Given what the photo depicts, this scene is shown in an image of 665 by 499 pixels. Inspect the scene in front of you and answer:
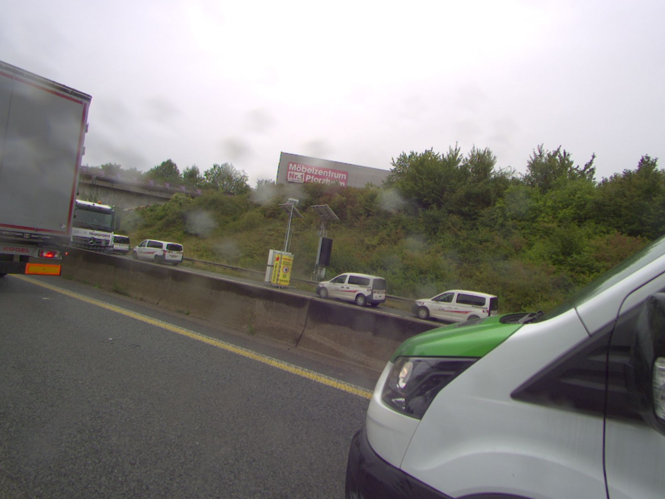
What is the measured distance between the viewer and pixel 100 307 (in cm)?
807

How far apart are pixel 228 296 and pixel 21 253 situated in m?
3.84

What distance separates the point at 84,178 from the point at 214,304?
17.3 ft

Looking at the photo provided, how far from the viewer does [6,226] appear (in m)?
7.72

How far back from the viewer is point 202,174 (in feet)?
265

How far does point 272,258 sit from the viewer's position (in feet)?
96.3

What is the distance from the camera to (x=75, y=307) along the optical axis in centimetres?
778

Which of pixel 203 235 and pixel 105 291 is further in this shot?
pixel 203 235

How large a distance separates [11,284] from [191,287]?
4081 millimetres

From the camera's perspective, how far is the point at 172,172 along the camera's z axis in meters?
79.0

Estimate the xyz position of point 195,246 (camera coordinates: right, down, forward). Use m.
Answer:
(-14.48, -0.25, 44.66)

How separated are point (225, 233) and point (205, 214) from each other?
4181 mm

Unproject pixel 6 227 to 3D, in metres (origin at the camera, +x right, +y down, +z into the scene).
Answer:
(-5.78, -0.37, 7.72)

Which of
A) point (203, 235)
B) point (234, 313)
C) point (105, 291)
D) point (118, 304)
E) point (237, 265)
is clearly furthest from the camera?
point (203, 235)

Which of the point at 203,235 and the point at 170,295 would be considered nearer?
the point at 170,295

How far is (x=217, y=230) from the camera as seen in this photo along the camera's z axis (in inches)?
1919

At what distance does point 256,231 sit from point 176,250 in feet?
40.4

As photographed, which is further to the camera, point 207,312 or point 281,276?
point 281,276

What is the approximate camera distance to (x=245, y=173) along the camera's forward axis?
251 feet

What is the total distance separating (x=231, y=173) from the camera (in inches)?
2965

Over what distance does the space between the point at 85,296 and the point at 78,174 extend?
2.43m

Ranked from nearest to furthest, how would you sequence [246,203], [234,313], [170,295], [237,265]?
[234,313] → [170,295] → [237,265] → [246,203]

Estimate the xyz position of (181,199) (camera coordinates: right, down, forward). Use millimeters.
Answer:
(-20312, -6412, 56939)
